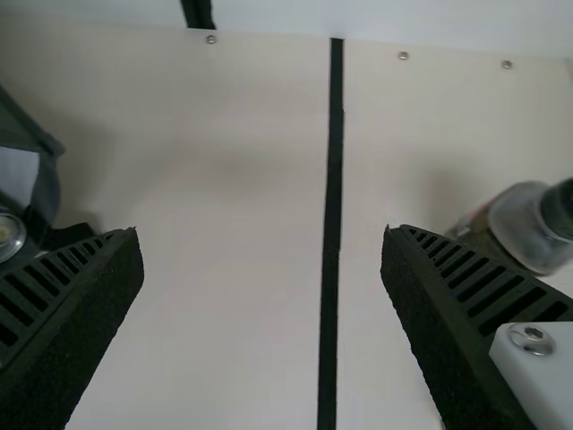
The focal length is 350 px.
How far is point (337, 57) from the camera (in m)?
0.462
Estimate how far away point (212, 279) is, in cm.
36.1
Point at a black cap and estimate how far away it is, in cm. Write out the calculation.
Pixel: (556, 206)
Edges: (556, 184), (556, 233)
Size in the image = 233 - 184 = 49 px
Real size ≈ 3.2 cm
Distance = focal length * real size / size in the image = 350 * 3.2 / 49 = 22.9 cm
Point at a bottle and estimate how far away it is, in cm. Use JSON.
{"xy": [524, 227], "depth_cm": 24.7}
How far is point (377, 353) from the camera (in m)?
0.342
